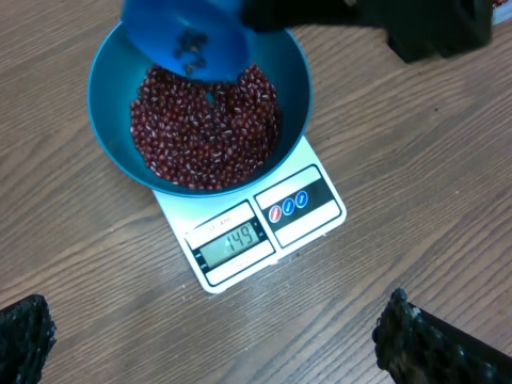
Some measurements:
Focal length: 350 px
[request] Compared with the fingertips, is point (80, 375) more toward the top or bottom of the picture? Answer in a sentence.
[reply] Point (80, 375) is nearer the bottom of the picture than the fingertips.
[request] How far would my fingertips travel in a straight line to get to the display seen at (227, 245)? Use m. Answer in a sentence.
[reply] The display seen at (227, 245) is located 0.223 metres from the end effector's fingertips.
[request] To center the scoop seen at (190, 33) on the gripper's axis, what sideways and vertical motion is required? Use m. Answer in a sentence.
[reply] Aligning the claw with the scoop seen at (190, 33) in the gripper's frame takes 0.019 metres left and 0.066 metres up.
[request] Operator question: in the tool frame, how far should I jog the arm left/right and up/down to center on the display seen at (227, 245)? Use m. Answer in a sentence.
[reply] Aligning the claw with the display seen at (227, 245) in gripper coordinates takes 0.007 metres right and 0.111 metres down.
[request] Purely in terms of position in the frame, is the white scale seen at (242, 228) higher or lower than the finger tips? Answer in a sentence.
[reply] In the frame, the white scale seen at (242, 228) appears higher than the finger tips.
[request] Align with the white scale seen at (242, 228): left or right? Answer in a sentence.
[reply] The white scale seen at (242, 228) lies to the gripper's right.
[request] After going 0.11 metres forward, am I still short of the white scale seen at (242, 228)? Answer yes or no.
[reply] yes
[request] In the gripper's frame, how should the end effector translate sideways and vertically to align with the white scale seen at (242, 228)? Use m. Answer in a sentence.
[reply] To line the gripper up with the white scale seen at (242, 228) in its own frame, it should move 0.020 metres right and 0.099 metres down.
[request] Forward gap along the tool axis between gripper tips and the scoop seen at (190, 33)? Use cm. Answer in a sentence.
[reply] The approach-axis offset between the TCP and the scoop seen at (190, 33) is 17.7 centimetres.
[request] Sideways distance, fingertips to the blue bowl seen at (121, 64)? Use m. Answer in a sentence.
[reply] The arm's lateral step to align the jaws with the blue bowl seen at (121, 64) is 0.083 metres left.
